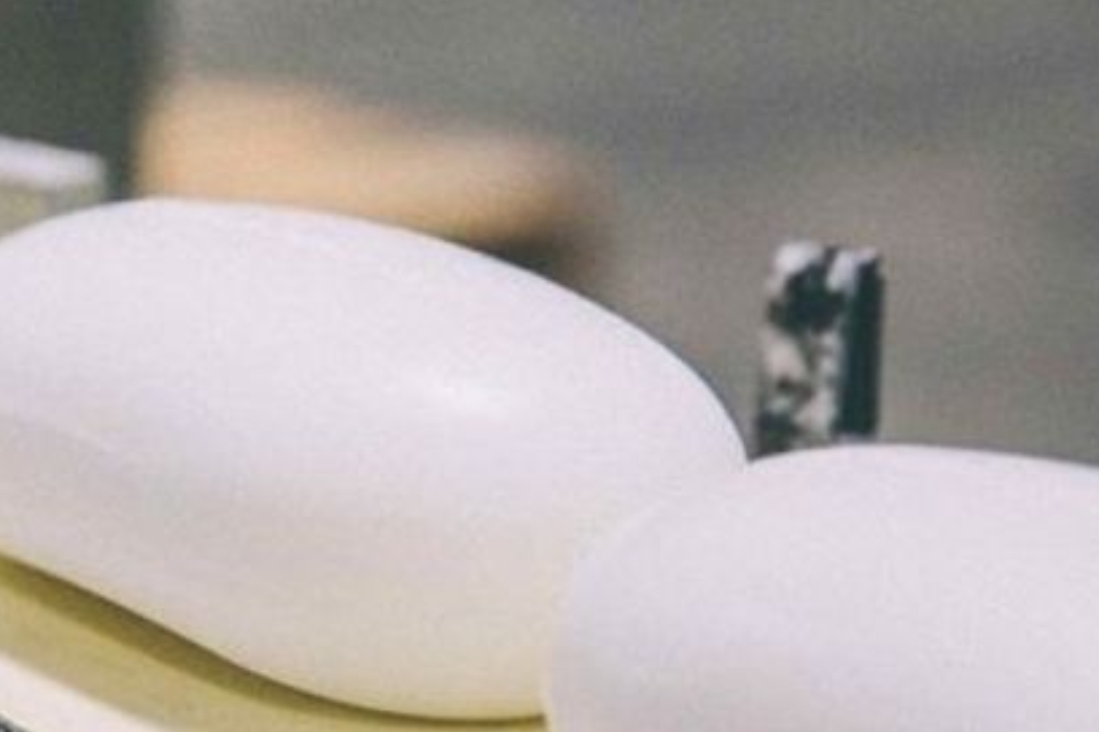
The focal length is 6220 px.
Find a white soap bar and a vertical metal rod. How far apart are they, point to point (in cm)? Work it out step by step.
White soap bar: pixel (303, 440), depth ≈ 57.1 cm
Vertical metal rod: pixel (820, 348), depth ≈ 58.8 cm
Offset across the image ≈ 5.1 cm
Depth offset = 58.8 - 57.1 = 1.7 cm
Distance = sqrt(offset across the image^2 + depth offset^2) = sqrt(5.1^2 + 1.7^2) = 5.4 cm
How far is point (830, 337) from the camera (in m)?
0.587
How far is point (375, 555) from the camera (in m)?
0.563
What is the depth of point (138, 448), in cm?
58.4
